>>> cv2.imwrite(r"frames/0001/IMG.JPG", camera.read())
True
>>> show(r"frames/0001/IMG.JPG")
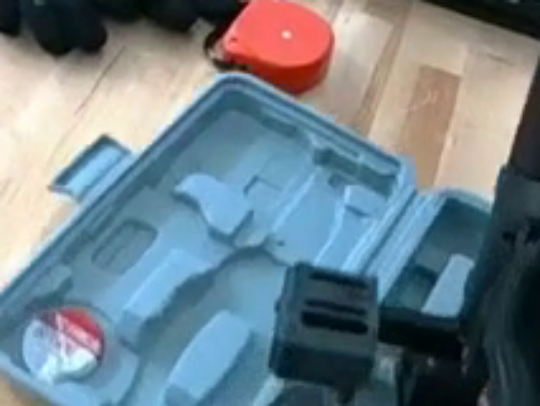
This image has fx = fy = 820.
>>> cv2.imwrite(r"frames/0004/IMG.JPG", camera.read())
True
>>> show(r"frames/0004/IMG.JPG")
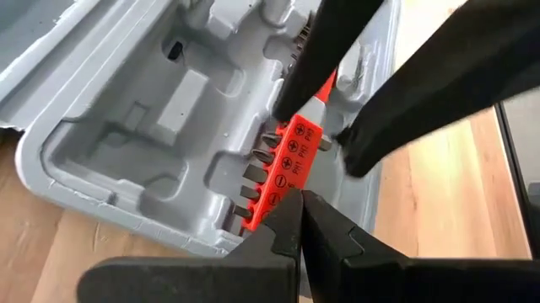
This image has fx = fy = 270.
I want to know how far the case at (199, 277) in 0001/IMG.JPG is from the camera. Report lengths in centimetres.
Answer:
Roughly 39.2 centimetres
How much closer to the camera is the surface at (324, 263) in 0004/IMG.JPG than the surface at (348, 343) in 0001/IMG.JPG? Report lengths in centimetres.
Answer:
19.2 centimetres
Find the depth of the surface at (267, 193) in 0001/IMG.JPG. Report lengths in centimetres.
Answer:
Roughly 43.4 centimetres
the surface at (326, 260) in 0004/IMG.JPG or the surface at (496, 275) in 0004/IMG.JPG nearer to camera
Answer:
The surface at (496, 275) in 0004/IMG.JPG
